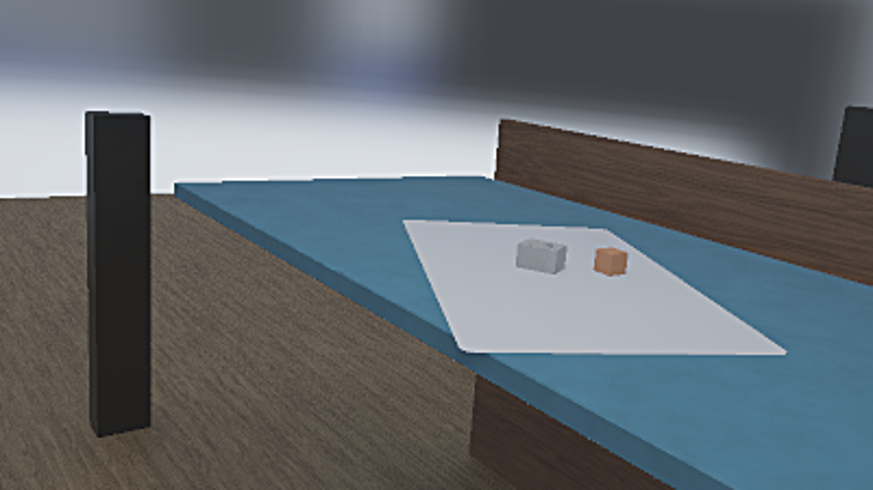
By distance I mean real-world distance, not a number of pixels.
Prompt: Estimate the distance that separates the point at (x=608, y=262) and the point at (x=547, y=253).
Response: 0.092 m

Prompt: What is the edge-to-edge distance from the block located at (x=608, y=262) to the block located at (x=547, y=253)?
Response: 0.043 m

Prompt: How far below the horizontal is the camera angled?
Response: 14 deg

